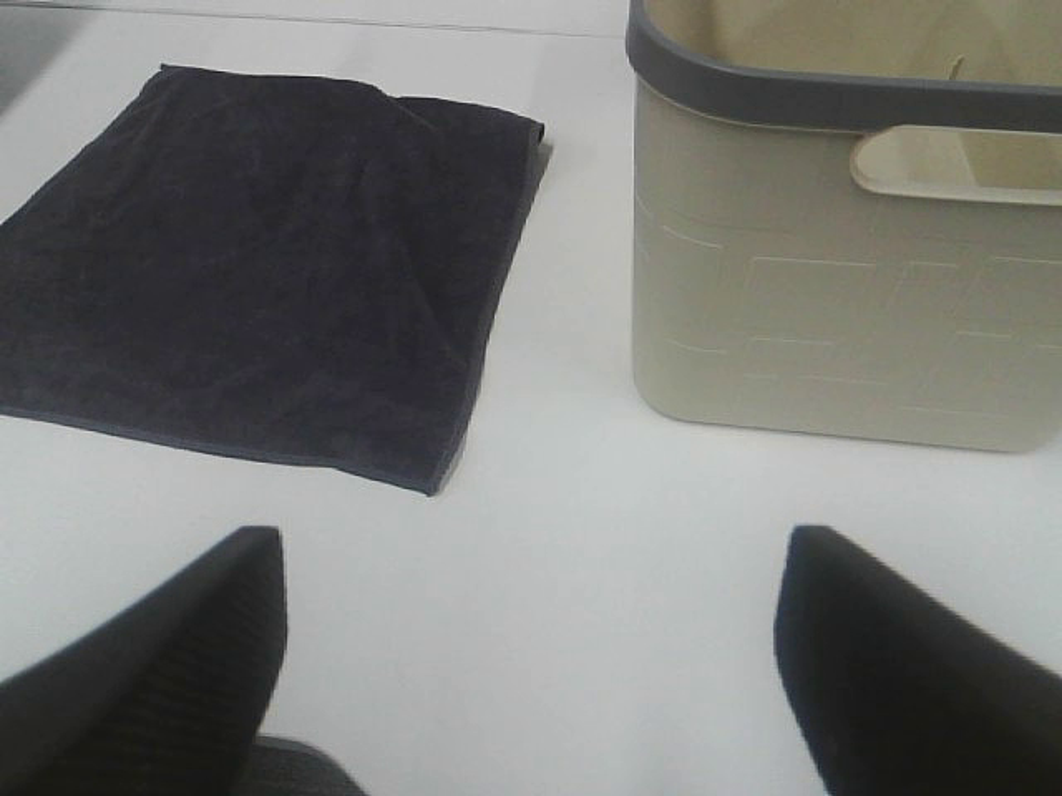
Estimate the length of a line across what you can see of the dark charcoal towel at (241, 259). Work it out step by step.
True size ≈ 32.3 cm
Opposite edges: (13, 215), (495, 308)
Apparent size = √((495 - 13)² + (308 - 215)²) = 491 px
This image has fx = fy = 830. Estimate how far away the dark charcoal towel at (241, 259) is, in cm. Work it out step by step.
Depth = focal length · true size / apparent size = 830 · 32.3 / 491 = 54.6 cm
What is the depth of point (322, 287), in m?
0.50
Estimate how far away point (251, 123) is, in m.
0.61
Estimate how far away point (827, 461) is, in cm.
42.2
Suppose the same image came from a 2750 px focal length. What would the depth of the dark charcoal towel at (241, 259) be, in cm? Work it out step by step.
Depth = focal length · true size / apparent size = 2750 · 32.3 / 491 = 180.9 cm
